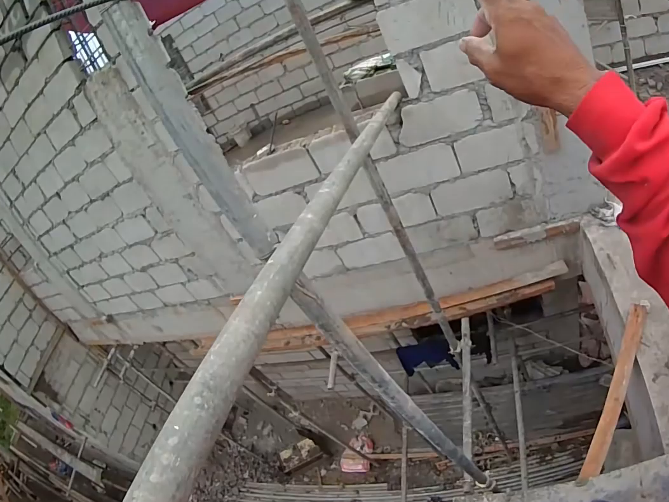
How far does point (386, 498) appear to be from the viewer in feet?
13.062

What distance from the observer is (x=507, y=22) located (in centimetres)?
22.7

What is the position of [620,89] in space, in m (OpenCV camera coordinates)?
(0.194, -0.109, 0.197)

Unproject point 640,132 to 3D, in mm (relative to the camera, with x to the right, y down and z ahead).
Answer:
(192, -72, 183)

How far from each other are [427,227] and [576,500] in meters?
1.575

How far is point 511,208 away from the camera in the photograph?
1882mm

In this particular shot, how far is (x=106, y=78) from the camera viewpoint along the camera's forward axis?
70.33 inches

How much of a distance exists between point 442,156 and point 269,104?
4347mm

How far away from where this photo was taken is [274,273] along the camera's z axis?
492mm

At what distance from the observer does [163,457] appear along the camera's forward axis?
265 millimetres

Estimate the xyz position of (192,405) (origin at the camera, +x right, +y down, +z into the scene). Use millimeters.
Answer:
(-130, 139, 314)

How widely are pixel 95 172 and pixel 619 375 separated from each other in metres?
3.067

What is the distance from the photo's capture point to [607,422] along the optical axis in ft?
3.574

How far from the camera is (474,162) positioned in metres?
1.719

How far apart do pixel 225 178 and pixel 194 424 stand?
0.369 meters

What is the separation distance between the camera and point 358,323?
263.2cm
